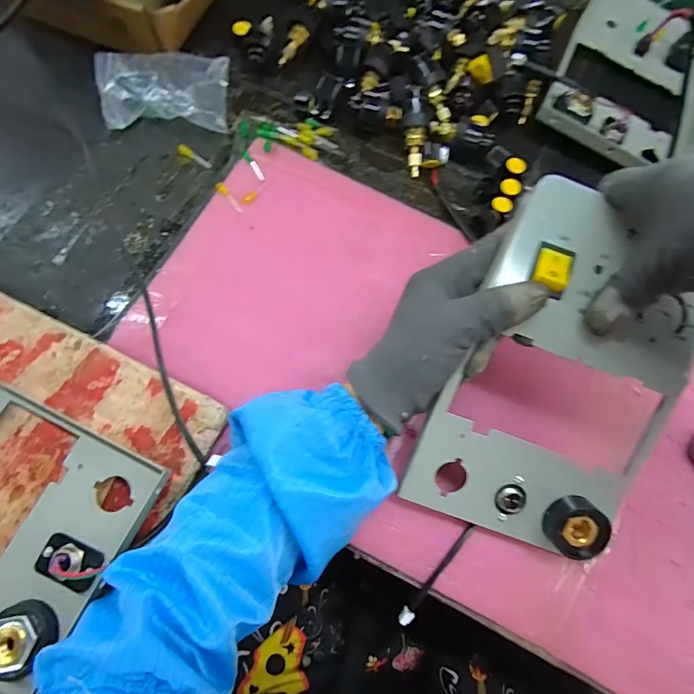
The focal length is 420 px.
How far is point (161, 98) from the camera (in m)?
0.374
